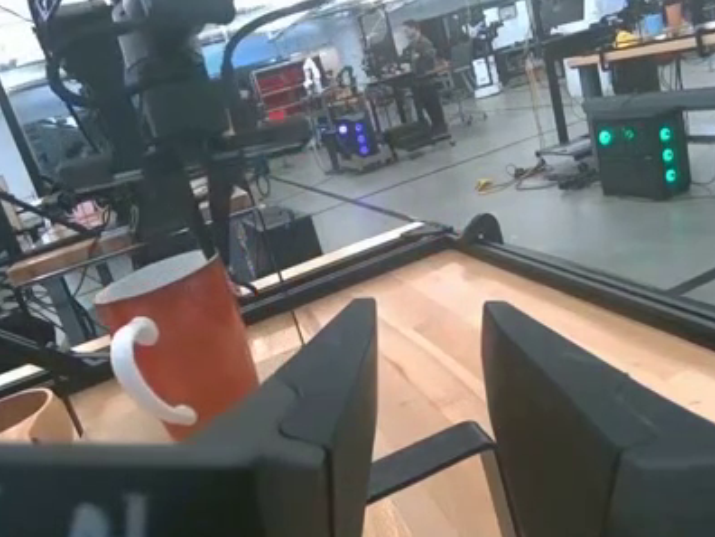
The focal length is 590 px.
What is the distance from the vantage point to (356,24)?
4.786 m

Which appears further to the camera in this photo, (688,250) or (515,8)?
(515,8)

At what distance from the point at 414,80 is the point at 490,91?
0.647m

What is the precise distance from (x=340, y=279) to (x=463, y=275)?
17.5 centimetres

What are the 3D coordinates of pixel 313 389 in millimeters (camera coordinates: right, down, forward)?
(-5, 15, 73)

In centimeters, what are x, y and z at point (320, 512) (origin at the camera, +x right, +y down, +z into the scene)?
(-0.4, 2.6, 6.3)

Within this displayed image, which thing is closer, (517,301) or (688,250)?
(517,301)

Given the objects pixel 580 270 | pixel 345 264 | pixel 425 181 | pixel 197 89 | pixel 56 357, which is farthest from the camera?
pixel 425 181

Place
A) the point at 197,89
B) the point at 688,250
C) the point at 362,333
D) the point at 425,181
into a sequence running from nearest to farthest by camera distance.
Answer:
1. the point at 362,333
2. the point at 197,89
3. the point at 688,250
4. the point at 425,181

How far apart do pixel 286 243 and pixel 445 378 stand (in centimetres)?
221.8

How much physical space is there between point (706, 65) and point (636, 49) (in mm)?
559

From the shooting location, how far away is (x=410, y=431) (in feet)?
1.497

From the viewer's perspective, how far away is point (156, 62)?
42.0 cm

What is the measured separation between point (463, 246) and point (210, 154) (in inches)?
17.54

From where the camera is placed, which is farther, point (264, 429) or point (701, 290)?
point (701, 290)

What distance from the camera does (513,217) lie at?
362.9 centimetres

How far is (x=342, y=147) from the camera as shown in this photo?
5.048m

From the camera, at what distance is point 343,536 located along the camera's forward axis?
0.249ft

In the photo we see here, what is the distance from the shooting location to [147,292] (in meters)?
0.411

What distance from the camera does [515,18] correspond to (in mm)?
4690

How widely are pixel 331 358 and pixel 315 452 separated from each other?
0.022 meters

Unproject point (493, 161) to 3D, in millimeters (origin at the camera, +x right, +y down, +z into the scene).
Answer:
(1047, -819, 4449)

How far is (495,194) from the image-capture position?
409.8cm
